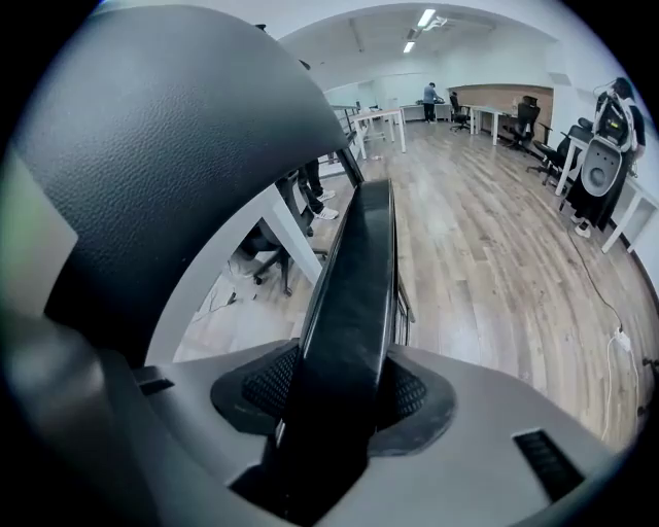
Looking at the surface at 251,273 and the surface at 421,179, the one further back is the surface at 421,179.
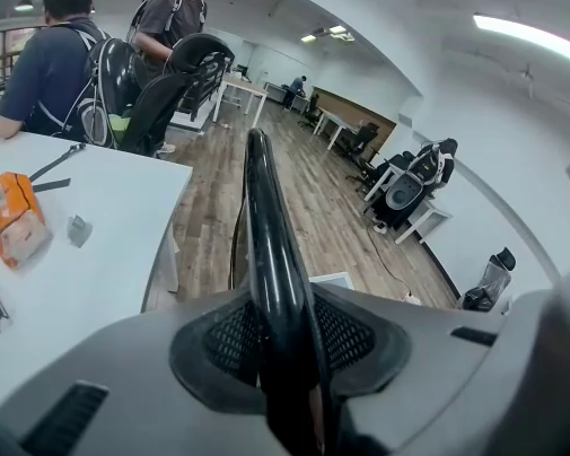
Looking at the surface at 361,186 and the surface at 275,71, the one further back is the surface at 275,71.
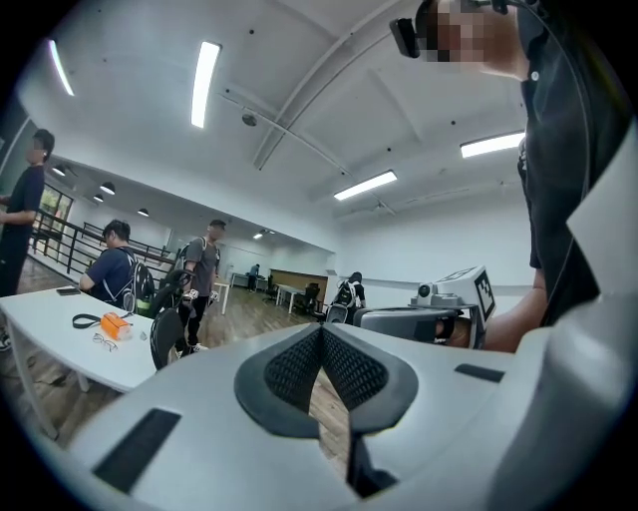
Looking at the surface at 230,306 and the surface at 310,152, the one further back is the surface at 230,306.
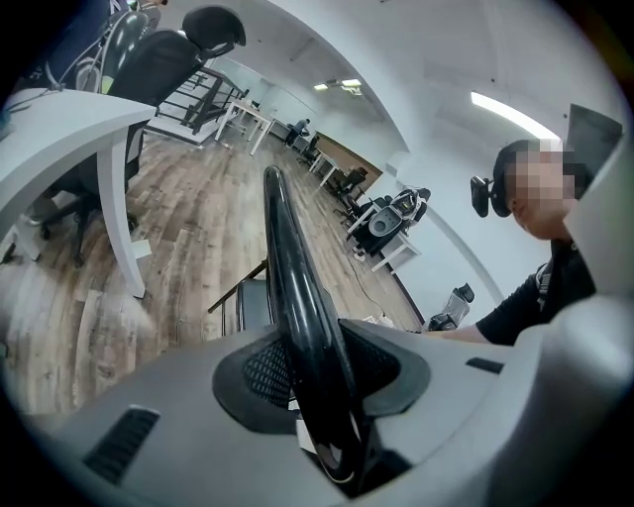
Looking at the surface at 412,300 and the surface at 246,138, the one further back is the surface at 246,138.
